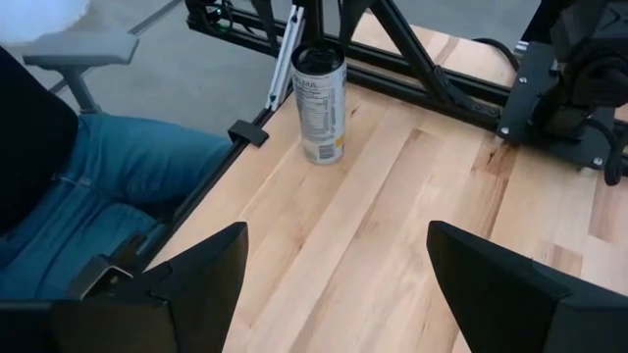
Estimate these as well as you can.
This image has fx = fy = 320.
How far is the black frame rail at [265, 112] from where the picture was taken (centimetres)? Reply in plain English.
In this image, the depth of the black frame rail at [265, 112] is roughly 49.6 cm.
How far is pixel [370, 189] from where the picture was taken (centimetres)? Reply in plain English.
In this image, the depth of pixel [370, 189] is roughly 41.1 cm.
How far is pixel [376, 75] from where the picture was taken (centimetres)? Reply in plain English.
In this image, the depth of pixel [376, 75] is roughly 49.8 cm.
